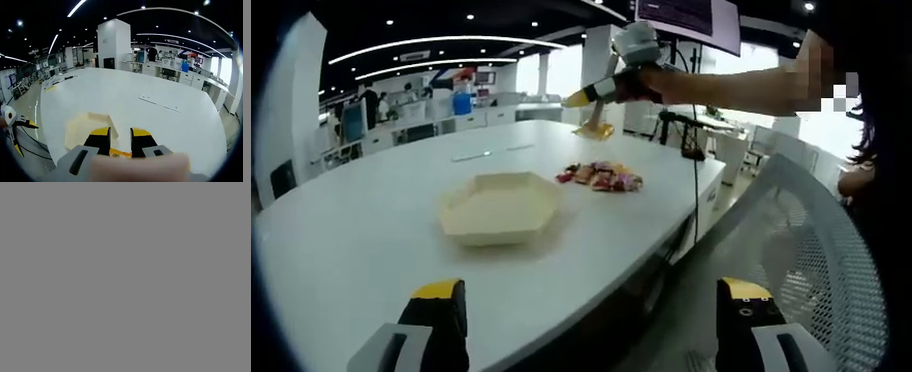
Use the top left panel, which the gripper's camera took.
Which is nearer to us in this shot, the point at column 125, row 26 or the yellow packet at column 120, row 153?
yellow packet at column 120, row 153

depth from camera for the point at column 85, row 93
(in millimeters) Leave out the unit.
575

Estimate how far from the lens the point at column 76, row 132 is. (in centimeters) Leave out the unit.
25.8

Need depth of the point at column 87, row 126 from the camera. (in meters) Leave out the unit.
0.299

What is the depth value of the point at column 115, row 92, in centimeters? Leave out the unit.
58.5

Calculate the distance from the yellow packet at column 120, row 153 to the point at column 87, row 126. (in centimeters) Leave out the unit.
17.7

